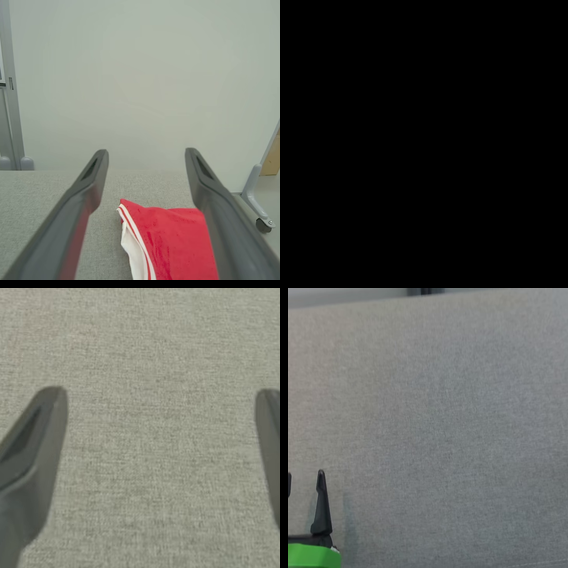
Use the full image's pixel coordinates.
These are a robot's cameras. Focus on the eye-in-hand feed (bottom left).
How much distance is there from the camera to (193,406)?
0.765 ft

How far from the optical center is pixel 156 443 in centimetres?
21.4

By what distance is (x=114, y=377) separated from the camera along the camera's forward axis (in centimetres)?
24.2

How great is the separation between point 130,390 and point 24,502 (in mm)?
159

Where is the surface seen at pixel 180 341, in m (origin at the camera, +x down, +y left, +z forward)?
(-0.051, -0.025, 0.272)

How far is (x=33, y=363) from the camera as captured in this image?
9.64 inches

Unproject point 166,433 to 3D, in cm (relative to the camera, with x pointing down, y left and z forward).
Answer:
(0.2, -1.3, 21.9)

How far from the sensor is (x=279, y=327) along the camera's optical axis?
29.2 cm

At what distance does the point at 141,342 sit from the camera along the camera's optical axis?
0.875 feet

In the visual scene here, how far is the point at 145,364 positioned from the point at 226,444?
0.219 ft

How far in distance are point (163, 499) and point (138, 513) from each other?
0.012 m

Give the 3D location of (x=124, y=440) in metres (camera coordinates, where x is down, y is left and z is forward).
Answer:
(0.006, 0.007, 0.213)

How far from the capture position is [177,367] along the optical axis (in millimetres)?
253

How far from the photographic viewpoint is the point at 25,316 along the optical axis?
276 millimetres

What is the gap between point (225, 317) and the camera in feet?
0.974
